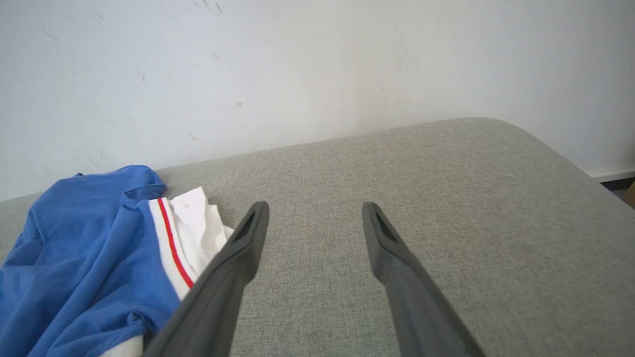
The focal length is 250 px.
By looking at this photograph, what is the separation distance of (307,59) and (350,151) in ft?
0.61

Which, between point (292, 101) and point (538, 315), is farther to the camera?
point (292, 101)

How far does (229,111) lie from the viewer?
471mm

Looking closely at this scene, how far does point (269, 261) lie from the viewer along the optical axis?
0.693 feet

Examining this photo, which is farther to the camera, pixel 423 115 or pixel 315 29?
pixel 423 115

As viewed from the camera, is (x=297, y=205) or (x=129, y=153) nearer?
(x=297, y=205)

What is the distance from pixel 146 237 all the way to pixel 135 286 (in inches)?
2.07

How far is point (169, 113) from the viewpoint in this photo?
0.47 metres

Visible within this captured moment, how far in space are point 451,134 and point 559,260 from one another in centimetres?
20.4

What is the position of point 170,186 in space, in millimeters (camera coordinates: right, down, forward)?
(-203, 13, 344)

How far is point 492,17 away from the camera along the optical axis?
36.8 cm

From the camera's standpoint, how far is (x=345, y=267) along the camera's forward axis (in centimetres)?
19.6

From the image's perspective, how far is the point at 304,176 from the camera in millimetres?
301

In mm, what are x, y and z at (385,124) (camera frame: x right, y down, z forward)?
(141, -105, 488)

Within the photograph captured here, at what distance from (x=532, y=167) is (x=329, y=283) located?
0.26 meters

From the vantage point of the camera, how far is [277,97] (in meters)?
0.45

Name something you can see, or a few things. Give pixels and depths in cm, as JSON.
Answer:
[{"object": "pale wall", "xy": [297, 64], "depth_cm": 41.6}, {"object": "garment", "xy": [89, 258], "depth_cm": 22.5}]

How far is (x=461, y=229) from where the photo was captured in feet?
0.69
